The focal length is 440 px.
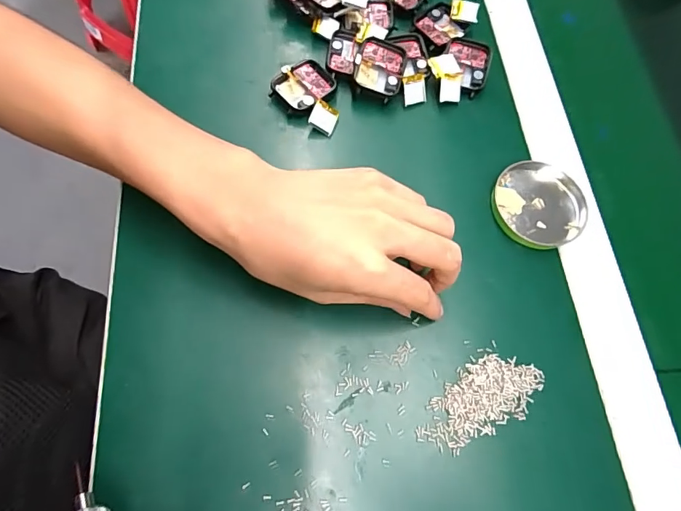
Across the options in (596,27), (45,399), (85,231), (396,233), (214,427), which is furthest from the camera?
(85,231)

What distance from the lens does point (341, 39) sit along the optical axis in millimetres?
348

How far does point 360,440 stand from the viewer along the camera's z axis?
25.0 centimetres

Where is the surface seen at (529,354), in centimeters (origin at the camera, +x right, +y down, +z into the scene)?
(11.9, 6.3, 27.5)

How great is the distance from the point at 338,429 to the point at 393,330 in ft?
0.220

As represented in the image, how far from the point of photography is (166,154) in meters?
0.233

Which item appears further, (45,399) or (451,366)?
(45,399)

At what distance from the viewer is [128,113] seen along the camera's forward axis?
0.243 meters

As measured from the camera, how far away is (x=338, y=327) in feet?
0.891

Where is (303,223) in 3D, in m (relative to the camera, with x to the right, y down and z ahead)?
(-0.018, -0.016, 0.219)

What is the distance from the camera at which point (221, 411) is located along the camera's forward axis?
25.1 centimetres

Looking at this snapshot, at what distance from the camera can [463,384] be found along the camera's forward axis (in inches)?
10.42

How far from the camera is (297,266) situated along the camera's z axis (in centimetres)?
22.0

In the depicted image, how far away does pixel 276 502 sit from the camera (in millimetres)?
235

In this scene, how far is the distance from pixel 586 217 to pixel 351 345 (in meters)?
0.193

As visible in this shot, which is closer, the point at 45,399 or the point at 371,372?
the point at 371,372

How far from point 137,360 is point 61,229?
1128mm

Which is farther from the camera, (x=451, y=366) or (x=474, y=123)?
(x=474, y=123)

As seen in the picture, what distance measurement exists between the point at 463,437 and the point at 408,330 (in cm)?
6.8

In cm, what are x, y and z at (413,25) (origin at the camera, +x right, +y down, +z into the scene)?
(6.0, -19.0, 36.1)

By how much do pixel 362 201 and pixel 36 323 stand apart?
0.332 metres

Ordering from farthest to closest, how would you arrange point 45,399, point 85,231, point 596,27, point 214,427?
point 85,231
point 596,27
point 45,399
point 214,427

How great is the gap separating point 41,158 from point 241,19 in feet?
3.406
